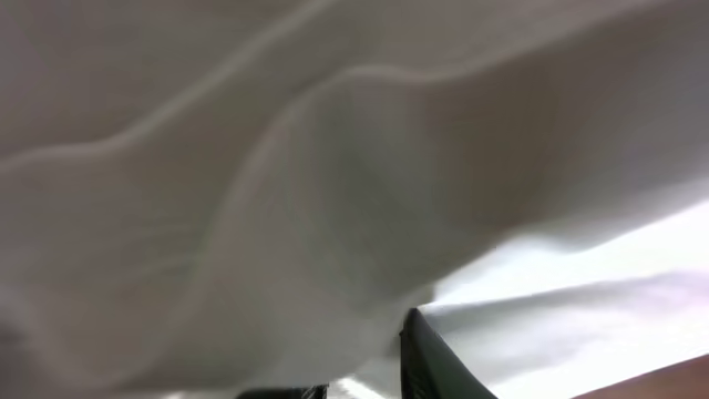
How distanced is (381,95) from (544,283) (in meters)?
0.08

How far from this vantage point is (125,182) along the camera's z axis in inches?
3.14

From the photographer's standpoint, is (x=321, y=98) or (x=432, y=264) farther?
(x=432, y=264)

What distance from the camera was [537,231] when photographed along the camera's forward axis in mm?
94

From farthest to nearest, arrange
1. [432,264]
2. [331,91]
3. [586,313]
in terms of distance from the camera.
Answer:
[586,313], [432,264], [331,91]

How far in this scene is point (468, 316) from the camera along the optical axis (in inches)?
4.36

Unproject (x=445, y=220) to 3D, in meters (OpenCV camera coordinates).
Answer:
(0.022, 0.005, 0.089)

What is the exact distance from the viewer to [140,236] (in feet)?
0.28

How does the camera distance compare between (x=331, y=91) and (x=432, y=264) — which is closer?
(x=331, y=91)

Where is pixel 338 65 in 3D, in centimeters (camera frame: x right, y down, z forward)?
(-0.4, -2.7, 7.3)

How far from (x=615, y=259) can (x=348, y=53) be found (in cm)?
9.5

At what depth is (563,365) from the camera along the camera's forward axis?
13.3 centimetres

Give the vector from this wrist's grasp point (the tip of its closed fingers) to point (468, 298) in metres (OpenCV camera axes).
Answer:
(0.034, -0.005, 0.011)

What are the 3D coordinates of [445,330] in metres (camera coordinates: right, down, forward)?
(0.028, 0.041, 0.112)

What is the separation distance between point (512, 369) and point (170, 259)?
12.1 cm

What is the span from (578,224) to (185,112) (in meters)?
0.10

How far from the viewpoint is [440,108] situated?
76 millimetres

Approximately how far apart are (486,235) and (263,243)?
5.6cm

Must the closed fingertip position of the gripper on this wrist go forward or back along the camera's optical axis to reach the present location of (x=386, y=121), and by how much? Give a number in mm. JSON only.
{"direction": "back", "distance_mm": 18}

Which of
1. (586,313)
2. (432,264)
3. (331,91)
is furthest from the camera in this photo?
(586,313)

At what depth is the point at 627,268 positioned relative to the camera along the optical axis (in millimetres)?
106

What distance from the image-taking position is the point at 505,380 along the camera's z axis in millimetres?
134

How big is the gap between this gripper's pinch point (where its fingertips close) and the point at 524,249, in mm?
51

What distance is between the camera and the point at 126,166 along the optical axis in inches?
3.09

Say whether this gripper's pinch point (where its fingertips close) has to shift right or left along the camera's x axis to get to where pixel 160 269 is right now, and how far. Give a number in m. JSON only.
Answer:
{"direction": "left", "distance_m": 0.048}

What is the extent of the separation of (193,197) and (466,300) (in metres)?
0.08
